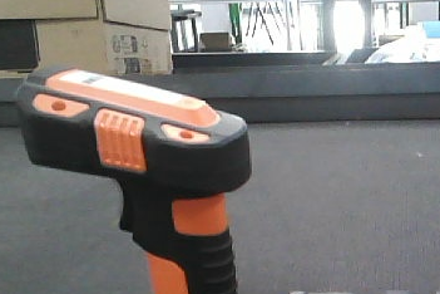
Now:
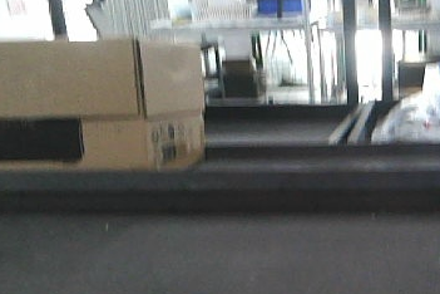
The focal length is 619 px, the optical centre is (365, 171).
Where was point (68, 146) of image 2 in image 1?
[22, 54]
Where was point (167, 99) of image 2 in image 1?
[129, 7]
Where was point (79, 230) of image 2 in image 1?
hidden
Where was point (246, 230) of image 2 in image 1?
hidden
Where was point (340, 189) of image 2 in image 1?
[312, 95]
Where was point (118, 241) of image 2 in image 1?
hidden
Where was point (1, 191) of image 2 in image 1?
out of view
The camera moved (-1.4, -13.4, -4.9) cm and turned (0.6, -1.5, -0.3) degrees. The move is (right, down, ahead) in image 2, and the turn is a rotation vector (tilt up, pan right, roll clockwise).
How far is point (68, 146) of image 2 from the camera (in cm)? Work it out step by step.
Same point in image 1: (22, 54)
Lens distortion: too large to triangulate
Depth by eye ~ 105.3 cm
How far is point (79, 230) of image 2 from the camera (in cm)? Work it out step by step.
Same point in image 1: hidden, so can't triangulate
Depth by eye ~ 98.9 cm
